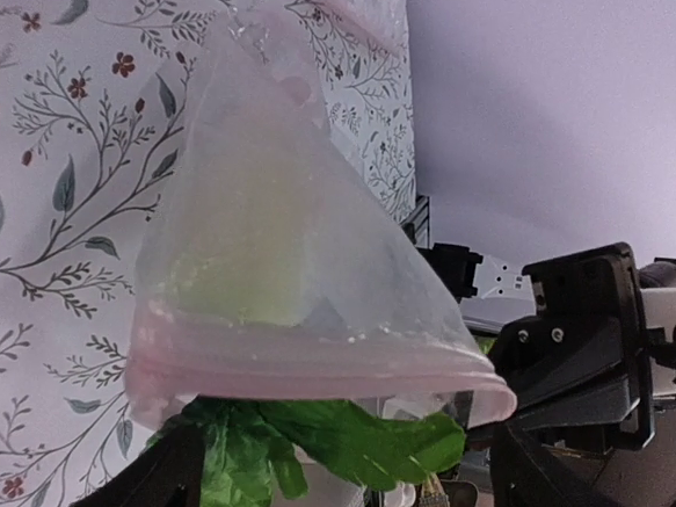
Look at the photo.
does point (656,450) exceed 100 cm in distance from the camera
Yes
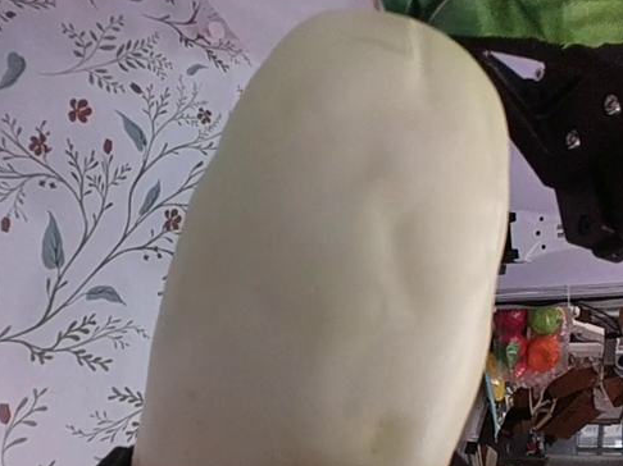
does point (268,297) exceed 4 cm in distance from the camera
Yes
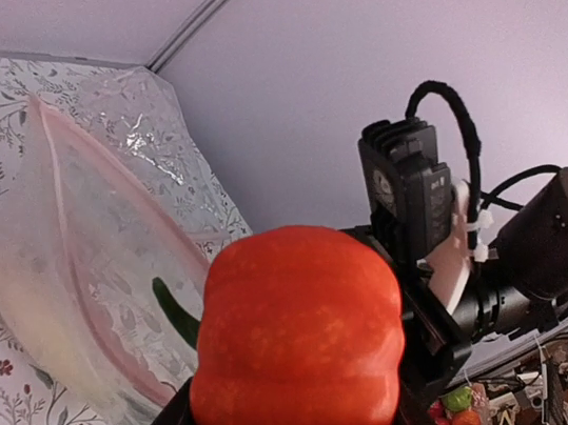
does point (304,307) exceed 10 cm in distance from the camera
No
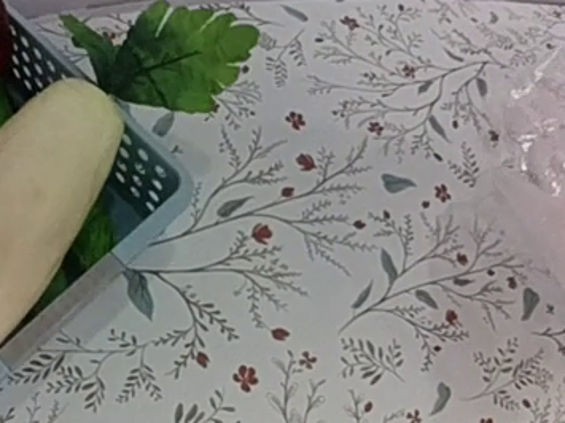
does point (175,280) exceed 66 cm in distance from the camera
No
